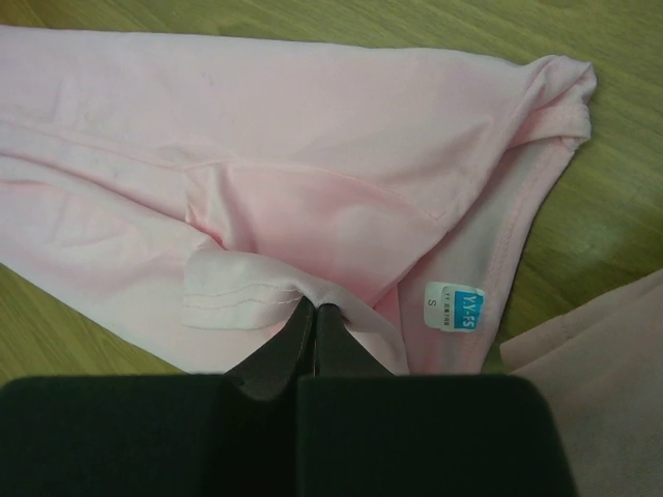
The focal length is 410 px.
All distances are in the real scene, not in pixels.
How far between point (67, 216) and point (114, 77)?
129mm

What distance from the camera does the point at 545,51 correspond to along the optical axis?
189mm

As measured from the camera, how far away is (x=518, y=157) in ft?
0.65

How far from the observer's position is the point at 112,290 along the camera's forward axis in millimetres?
332

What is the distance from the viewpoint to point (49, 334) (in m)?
0.40

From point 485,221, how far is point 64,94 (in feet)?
1.20

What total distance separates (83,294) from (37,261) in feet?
0.25

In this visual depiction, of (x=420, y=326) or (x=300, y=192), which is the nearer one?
(x=420, y=326)

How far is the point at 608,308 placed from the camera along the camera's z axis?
13.5 cm

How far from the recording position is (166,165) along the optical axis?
0.989ft

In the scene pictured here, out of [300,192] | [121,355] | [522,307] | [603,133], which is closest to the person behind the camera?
[603,133]

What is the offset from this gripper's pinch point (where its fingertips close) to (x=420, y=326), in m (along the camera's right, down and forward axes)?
(0.053, 0.022, 0.075)

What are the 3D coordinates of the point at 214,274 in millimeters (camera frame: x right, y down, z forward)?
(-66, 13, 225)

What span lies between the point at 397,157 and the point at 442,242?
0.168 feet

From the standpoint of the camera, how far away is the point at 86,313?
13.70 inches

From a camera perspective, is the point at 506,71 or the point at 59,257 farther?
the point at 59,257

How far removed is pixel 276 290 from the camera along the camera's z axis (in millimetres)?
172

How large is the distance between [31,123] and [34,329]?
0.21 meters

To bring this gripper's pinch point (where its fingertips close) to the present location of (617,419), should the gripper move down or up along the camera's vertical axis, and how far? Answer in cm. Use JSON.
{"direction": "down", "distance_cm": 3.2}

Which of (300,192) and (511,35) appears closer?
(511,35)

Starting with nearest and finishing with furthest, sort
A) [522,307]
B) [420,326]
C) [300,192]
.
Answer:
[522,307] → [420,326] → [300,192]

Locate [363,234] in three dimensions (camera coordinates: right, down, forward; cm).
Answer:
(1.6, -0.9, 22.9)

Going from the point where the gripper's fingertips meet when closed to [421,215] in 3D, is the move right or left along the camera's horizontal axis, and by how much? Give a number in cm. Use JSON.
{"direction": "right", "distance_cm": 5.2}

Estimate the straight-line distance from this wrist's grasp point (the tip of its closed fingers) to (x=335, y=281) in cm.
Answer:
8.9

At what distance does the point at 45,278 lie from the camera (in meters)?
0.38

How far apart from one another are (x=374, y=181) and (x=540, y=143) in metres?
0.08

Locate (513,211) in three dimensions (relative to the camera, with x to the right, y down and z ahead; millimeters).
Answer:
(88, -19, 200)
